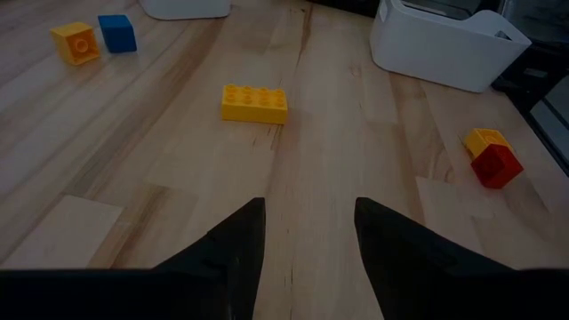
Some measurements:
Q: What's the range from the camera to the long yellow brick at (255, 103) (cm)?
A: Roughly 28.0 cm from the viewpoint.
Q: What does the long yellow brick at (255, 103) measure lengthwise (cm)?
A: My estimate is 6.3 cm.
